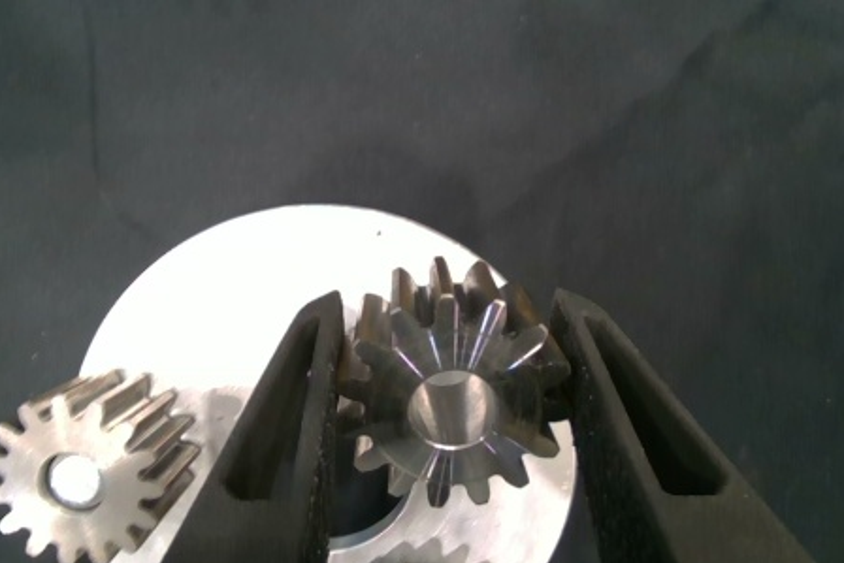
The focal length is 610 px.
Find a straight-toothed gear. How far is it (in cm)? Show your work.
Position in the image: (93, 458)
Edges: (54, 390), (134, 550)
Apparent size = √((134 - 54)² + (550 - 390)²) = 179 px
Real size ≈ 4.0 cm
Depth = focal length · real size / apparent size = 610 · 4.0 / 179 = 13.6 cm
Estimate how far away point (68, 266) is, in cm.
16.4
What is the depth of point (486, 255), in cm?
16.2
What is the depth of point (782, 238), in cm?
16.0
